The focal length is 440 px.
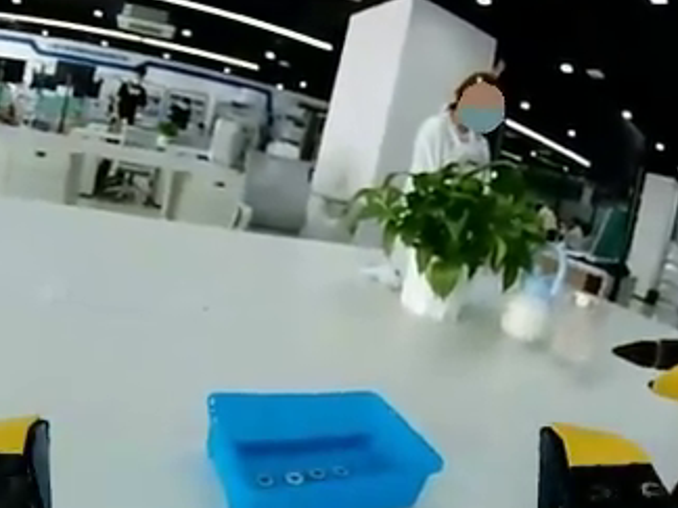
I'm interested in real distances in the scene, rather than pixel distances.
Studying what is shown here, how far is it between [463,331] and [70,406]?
0.705 meters

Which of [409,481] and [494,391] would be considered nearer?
[409,481]

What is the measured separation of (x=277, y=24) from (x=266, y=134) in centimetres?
128.1

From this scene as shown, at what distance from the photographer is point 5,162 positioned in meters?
1.957

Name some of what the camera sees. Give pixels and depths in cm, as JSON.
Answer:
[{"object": "blue container", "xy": [325, 460], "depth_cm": 37.7}]

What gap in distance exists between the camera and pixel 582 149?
454.9 centimetres

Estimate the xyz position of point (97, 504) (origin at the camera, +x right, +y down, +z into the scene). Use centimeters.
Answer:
(-16.4, 18.5, 24.3)

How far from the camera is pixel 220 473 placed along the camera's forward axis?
0.308 metres

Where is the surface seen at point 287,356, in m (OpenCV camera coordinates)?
(-0.066, 0.137, 0.573)

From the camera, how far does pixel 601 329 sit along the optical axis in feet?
3.559

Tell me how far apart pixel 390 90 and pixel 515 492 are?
9.681ft

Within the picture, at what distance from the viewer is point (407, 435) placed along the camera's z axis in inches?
14.68

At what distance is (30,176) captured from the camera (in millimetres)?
2062

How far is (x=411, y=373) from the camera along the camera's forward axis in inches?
24.22

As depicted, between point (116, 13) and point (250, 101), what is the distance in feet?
6.633

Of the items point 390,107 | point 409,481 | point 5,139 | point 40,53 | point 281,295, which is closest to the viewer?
point 409,481

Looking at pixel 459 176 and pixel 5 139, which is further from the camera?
pixel 5 139

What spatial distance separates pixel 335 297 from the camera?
0.860 meters
